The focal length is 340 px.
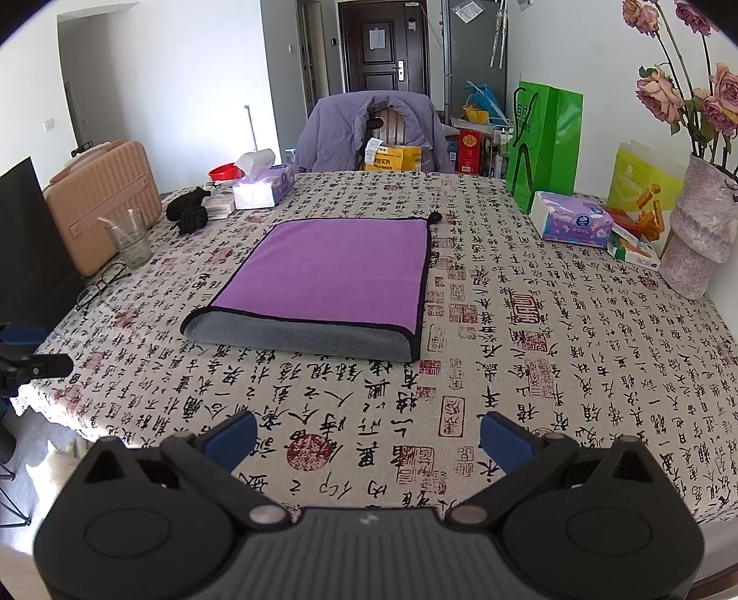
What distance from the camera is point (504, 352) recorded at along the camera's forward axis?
1.183ft

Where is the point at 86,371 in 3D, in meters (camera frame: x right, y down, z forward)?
(-0.421, 0.057, 0.376)

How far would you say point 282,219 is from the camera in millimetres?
643

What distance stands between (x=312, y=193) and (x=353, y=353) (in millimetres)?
526

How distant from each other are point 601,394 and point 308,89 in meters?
4.02

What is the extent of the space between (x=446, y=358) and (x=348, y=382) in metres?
0.11

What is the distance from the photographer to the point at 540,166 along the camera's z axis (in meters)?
0.54

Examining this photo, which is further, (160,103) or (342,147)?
(160,103)

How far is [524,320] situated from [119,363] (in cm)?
54.2

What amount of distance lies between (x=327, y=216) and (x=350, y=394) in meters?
0.42

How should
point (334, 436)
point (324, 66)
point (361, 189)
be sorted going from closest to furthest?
1. point (334, 436)
2. point (361, 189)
3. point (324, 66)

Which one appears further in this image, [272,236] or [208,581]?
[272,236]

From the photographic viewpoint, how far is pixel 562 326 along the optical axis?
0.38m

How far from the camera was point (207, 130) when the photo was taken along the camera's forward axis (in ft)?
8.51

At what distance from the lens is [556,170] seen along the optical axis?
538mm

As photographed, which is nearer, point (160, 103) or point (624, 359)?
point (624, 359)

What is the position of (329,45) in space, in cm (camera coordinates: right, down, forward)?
(-52.3, -365.6, 321.4)

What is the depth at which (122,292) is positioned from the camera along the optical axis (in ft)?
1.68

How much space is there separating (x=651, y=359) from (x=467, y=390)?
0.860 feet

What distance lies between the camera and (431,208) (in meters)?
0.64

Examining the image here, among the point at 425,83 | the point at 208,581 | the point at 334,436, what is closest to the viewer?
the point at 208,581

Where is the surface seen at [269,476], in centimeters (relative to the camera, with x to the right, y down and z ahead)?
(-8.9, 12.7, 27.5)

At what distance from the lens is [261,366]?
1.208 ft
